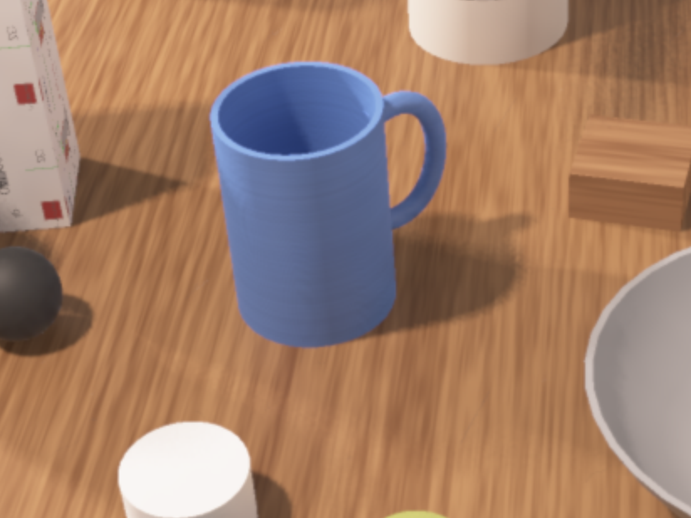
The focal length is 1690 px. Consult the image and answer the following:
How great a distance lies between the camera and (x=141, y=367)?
0.745 m

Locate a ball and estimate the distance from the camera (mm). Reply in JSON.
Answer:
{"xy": [14, 294], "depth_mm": 736}

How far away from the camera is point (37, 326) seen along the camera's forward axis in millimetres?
747

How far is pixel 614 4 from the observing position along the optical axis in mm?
953

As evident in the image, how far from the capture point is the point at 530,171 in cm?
83.7

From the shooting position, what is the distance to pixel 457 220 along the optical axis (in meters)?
0.811

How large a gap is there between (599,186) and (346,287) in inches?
5.51

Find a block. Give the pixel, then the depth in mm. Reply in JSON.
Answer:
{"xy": [633, 173], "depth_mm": 787}

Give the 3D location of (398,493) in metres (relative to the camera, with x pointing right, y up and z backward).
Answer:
(0.021, -0.094, -0.676)

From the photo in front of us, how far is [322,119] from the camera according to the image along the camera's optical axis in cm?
75.4

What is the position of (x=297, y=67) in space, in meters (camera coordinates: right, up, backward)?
(-0.021, 0.083, -0.738)

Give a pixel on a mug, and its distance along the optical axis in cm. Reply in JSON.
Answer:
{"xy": [316, 202], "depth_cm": 69.7}

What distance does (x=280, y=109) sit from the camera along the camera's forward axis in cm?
75.0

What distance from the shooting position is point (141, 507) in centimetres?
64.0
